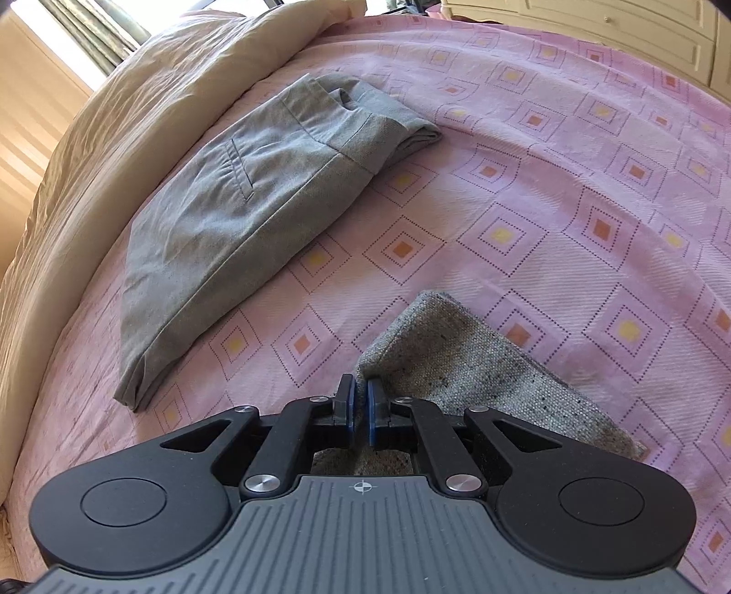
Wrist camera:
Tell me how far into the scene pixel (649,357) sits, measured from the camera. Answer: Its depth is about 0.114 m.
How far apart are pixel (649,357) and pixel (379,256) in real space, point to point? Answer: About 0.158 m, straight-line.
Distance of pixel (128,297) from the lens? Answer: The camera is 0.267 m from pixel (128,297).
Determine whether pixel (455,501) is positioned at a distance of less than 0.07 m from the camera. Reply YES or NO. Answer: YES
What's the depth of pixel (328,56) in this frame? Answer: Roughly 0.371 m from the viewpoint.
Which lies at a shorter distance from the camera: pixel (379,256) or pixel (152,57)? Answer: It looks like pixel (379,256) is nearer.
